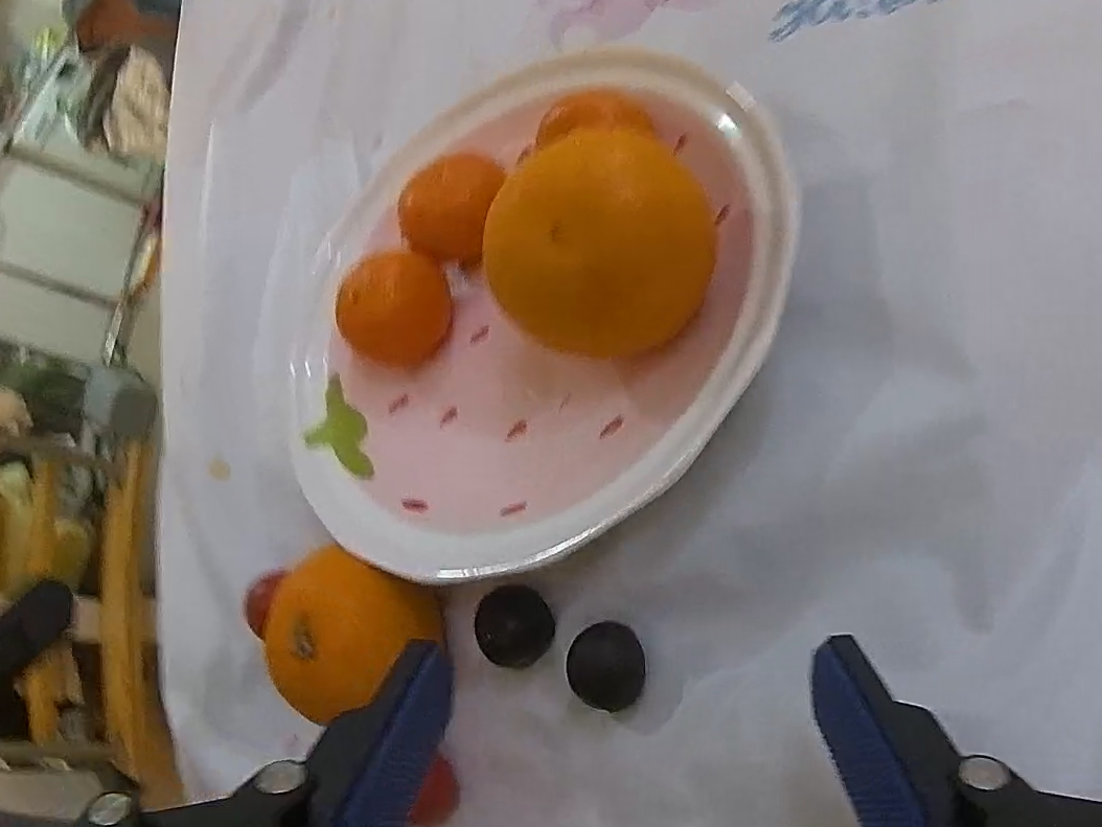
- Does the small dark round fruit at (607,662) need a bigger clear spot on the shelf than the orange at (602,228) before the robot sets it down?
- No
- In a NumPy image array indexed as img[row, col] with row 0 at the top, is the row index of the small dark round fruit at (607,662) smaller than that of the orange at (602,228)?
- No
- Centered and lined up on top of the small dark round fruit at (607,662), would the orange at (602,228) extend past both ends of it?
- Yes
